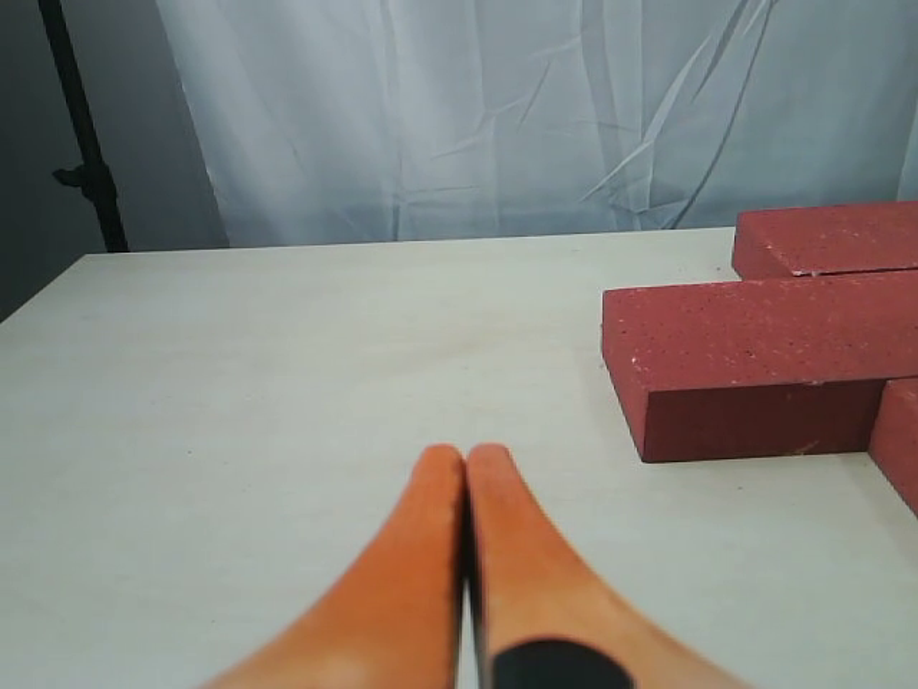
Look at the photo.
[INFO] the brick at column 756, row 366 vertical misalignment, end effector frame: Down 3.7 in
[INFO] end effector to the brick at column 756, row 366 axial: 10.0 in
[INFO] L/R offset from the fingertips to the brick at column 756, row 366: Right 6.4 in
